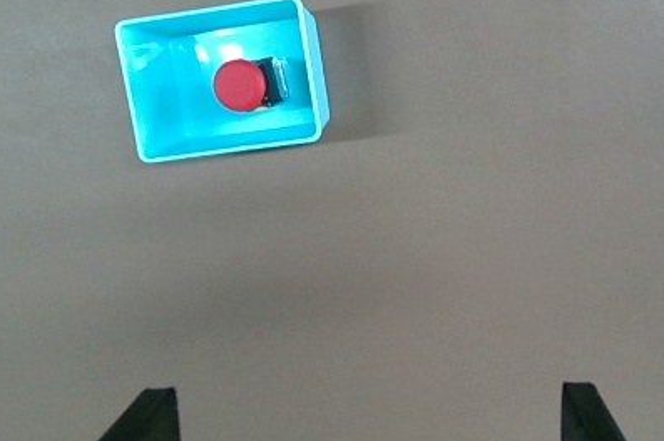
The true width of the red button is 1.5 in.
The estimated depth of the red button from the camera is 19.2 in.
